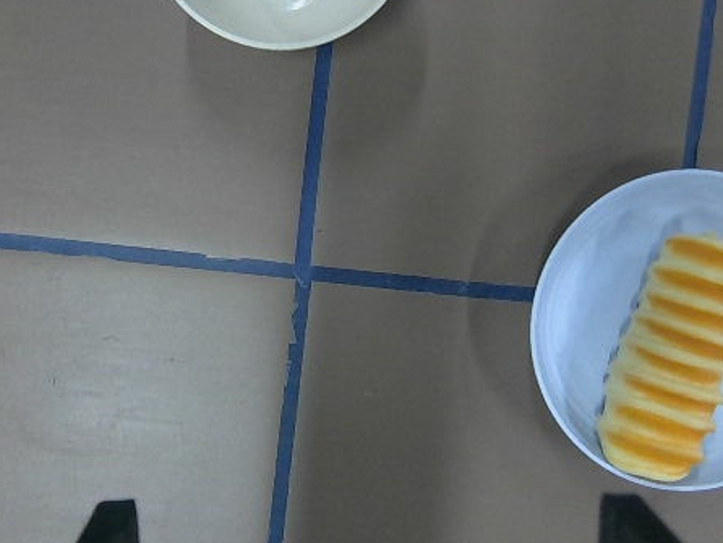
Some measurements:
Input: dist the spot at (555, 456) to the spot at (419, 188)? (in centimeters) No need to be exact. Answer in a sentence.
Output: The segment joining the spot at (555, 456) and the spot at (419, 188) has a length of 20 cm.
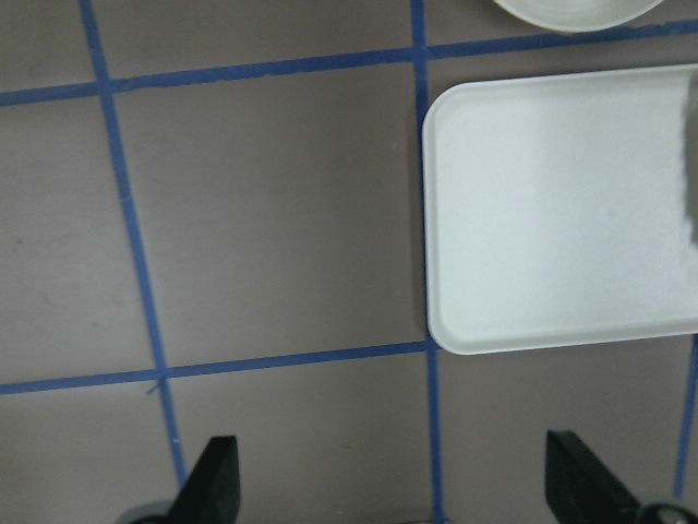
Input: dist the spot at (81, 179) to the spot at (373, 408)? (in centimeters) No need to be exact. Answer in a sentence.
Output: The segment joining the spot at (81, 179) and the spot at (373, 408) has a length of 31 cm.
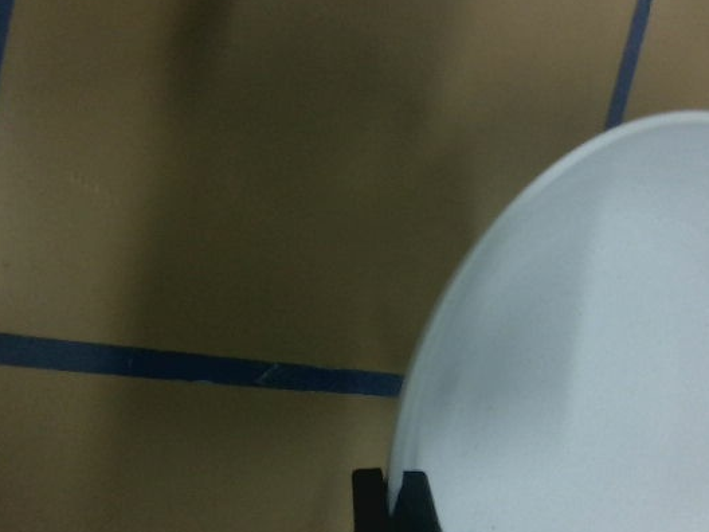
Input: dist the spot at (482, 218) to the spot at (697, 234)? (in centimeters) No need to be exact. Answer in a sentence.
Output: The segment joining the spot at (482, 218) and the spot at (697, 234) has a length of 8 cm.
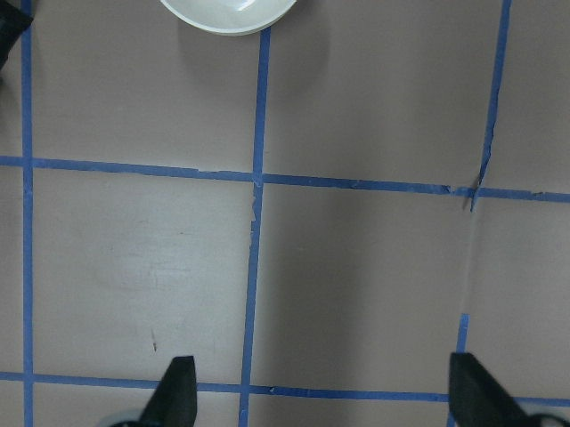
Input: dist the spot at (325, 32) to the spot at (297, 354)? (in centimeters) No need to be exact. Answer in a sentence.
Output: The segment joining the spot at (325, 32) and the spot at (297, 354) has a length of 35 cm.
